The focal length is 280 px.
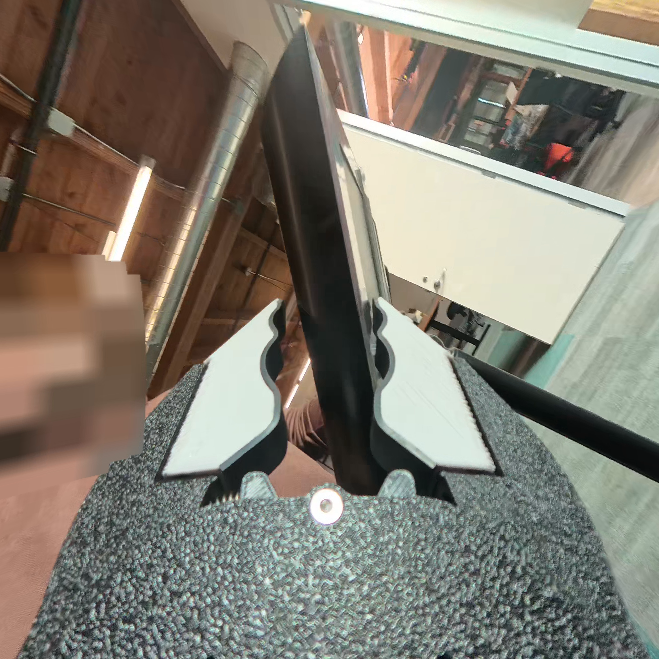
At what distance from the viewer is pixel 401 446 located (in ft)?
0.220

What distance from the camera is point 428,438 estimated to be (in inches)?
2.70

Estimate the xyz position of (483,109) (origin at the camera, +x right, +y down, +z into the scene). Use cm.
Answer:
(229.9, -327.6, 412.1)

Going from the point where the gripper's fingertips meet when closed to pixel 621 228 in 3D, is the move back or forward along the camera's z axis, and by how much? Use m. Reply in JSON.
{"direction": "forward", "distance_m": 1.693}

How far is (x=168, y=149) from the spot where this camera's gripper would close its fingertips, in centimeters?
313.8

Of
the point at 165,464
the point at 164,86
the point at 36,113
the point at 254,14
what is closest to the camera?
the point at 165,464

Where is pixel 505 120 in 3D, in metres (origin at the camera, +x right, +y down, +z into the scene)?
(2.449, -2.903, 3.849)

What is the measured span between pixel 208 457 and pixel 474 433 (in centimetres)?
6.5

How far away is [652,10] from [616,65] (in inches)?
65.62

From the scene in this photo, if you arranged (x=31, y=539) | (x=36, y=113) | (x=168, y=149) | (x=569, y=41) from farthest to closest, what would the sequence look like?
(x=168, y=149) > (x=36, y=113) > (x=569, y=41) > (x=31, y=539)

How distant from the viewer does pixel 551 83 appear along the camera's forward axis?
2788mm

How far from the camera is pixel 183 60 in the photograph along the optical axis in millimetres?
2236

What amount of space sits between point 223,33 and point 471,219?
2173mm

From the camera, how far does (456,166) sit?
6.846 feet

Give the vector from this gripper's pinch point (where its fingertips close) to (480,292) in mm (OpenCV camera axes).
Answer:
(1129, -265, 1916)

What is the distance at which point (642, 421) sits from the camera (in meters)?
1.107

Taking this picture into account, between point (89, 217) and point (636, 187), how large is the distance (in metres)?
4.008

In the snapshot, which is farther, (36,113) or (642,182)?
(642,182)

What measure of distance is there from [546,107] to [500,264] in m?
2.637

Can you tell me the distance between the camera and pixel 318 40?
9.084 feet

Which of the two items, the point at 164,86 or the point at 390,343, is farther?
the point at 164,86

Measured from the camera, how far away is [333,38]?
8.474 ft

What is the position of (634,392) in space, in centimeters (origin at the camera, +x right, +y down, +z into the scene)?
(132.3, 27.4, 119.8)

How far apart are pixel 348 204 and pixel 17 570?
38.8cm

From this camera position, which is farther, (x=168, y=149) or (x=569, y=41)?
(x=168, y=149)

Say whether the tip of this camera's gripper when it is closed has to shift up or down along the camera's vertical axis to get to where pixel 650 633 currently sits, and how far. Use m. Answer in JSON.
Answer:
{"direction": "down", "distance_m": 0.876}

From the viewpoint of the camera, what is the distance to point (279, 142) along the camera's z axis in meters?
0.116
